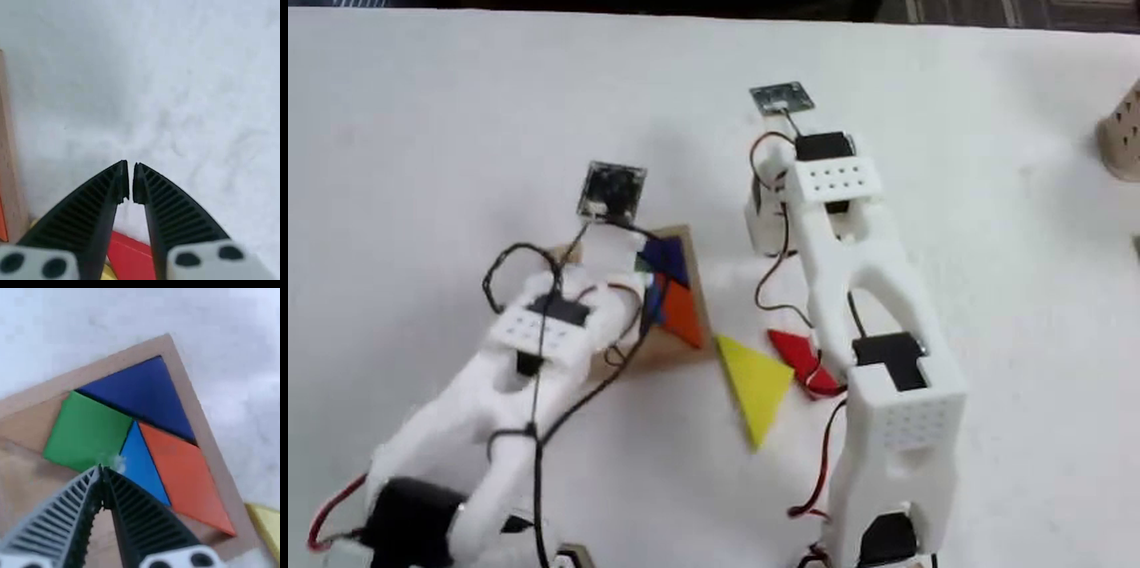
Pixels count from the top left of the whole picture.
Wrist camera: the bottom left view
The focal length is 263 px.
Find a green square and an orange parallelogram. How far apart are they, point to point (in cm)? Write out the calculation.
Green square: pixel (85, 428), depth ≈ 13.8 cm
Orange parallelogram: pixel (187, 474), depth ≈ 13.8 cm
Difference in the image plane ≈ 5.9 cm
Depth difference = 13.8 − 13.8 = 0.0 cm
Straight-line distance = √(difference in the image plane² + depth difference²) = √(5.9² + 0.0²) = 5.9 cm
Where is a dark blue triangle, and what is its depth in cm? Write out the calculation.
Pixel: (140, 395)
Edge pixels: (135, 417), (162, 358)
Apparent size = √((162 − 135)² + (417 − 358)²) = 65 px
Actual size ≈ 3.6 cm
Depth = focal length × actual size ÷ apparent size = 263 × 3.6 ÷ 65 = 14.6 cm
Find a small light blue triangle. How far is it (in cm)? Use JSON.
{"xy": [140, 463], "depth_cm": 13.7}
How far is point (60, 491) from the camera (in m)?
0.104
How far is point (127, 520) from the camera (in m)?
0.092
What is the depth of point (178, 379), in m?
0.143
